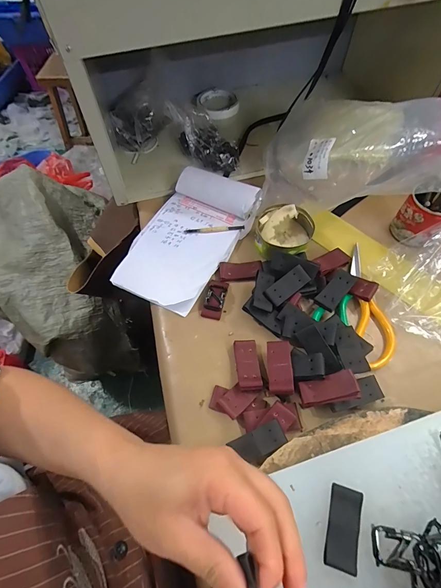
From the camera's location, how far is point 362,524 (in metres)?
0.26

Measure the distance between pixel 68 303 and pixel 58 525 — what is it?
58.2 centimetres

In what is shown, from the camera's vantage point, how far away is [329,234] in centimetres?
46.9

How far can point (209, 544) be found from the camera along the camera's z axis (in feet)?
0.55

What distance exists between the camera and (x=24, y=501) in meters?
0.22

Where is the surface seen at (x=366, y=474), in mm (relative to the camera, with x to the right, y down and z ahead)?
(136, 170, 286)

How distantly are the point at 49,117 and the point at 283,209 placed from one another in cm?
157.9

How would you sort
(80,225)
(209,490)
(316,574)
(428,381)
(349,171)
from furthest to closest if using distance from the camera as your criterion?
(80,225)
(349,171)
(428,381)
(316,574)
(209,490)

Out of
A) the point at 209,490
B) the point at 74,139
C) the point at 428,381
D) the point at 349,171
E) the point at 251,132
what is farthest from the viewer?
the point at 74,139

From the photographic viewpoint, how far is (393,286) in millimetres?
400

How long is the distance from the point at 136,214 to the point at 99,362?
0.49 m

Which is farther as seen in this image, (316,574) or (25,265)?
(25,265)

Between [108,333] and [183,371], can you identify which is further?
[108,333]

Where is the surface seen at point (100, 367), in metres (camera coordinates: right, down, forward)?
(-0.343, 0.210, 0.856)

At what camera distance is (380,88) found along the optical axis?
0.70 m

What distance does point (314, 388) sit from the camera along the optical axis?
34.1 cm

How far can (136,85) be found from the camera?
589mm

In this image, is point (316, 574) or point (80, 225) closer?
point (316, 574)

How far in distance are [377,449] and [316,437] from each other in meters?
0.06

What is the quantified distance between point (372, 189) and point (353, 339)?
0.855ft

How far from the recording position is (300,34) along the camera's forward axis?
0.62 meters

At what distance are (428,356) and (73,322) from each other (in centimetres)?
71.6

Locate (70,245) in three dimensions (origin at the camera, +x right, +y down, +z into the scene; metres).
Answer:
(-0.379, -0.122, 0.756)
